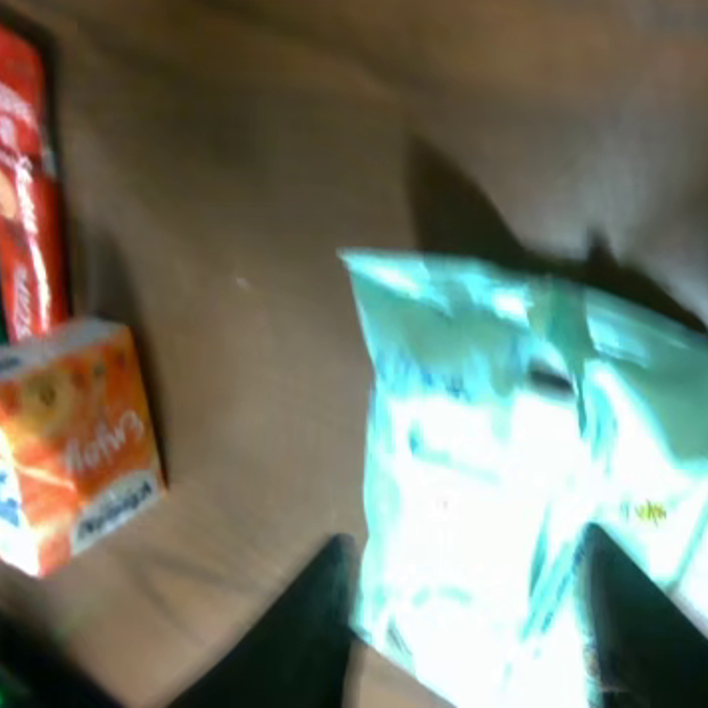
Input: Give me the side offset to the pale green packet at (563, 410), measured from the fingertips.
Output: 0.020 meters right.
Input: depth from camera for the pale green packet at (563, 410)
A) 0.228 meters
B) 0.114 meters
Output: B
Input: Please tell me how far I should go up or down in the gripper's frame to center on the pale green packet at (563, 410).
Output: 0.013 meters up.
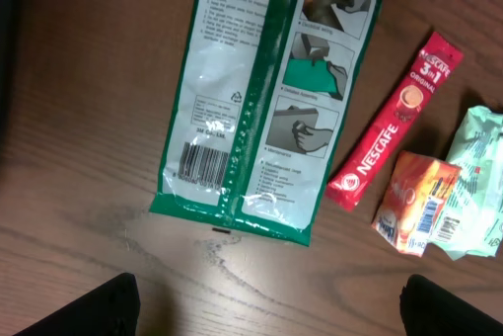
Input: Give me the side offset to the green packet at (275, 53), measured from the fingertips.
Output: 0.006 meters right.
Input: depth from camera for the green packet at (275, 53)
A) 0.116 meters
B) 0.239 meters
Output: B
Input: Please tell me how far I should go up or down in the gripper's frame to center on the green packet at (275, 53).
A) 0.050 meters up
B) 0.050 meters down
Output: A
